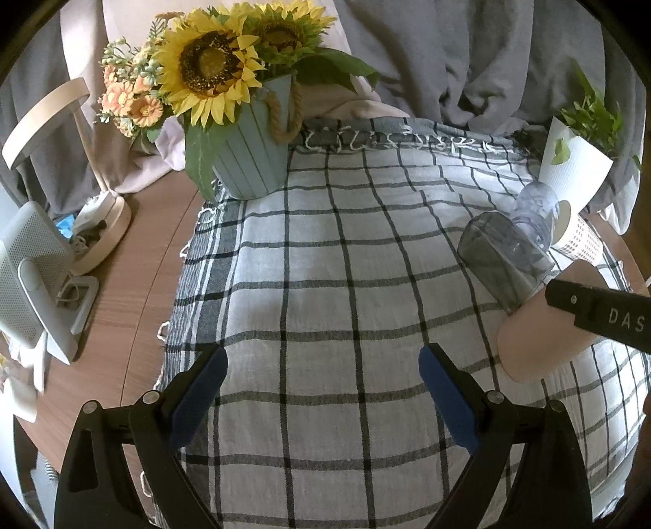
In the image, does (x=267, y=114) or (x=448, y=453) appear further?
(x=267, y=114)

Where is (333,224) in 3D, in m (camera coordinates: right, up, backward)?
(0.012, 0.059, -0.283)

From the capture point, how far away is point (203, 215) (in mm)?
319

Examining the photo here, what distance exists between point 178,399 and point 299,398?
128 mm

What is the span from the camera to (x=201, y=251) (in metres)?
0.276

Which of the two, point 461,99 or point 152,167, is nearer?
point 461,99

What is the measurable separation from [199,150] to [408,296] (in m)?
0.236

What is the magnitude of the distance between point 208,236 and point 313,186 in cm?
15.6

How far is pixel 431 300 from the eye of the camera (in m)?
0.219

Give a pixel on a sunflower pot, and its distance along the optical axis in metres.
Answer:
(252, 159), 0.270 metres

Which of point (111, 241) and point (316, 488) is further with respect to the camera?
point (111, 241)

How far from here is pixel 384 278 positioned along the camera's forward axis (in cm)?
23.6

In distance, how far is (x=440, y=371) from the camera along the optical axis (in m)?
0.088

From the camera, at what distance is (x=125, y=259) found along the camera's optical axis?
294 mm

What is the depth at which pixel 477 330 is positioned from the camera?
19.6cm

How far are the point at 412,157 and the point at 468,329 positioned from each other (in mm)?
297

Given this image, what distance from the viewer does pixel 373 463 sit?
5.67 inches

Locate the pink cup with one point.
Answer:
(537, 330)

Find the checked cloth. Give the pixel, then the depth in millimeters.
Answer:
(326, 285), 236 millimeters

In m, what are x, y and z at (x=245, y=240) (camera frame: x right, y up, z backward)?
(-0.088, 0.040, -0.273)
